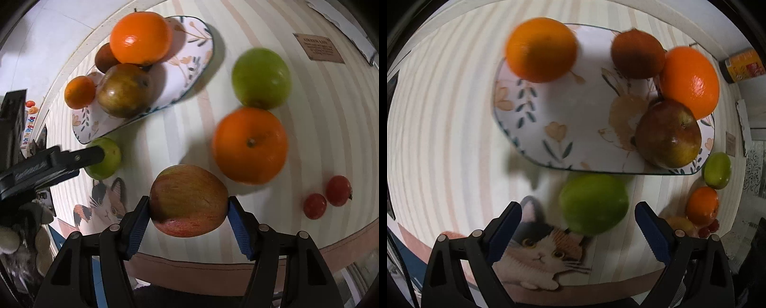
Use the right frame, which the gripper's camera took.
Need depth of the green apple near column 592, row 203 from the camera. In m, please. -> 0.103
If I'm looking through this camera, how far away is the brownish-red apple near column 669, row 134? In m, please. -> 0.092
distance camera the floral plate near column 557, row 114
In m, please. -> 0.131
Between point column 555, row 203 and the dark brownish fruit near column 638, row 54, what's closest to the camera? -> dark brownish fruit near column 638, row 54
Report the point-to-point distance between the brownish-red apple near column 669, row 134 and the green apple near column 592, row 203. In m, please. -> 0.078
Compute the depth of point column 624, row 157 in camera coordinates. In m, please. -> 0.133
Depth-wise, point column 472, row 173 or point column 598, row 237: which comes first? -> point column 472, row 173
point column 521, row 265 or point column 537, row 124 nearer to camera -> point column 537, row 124
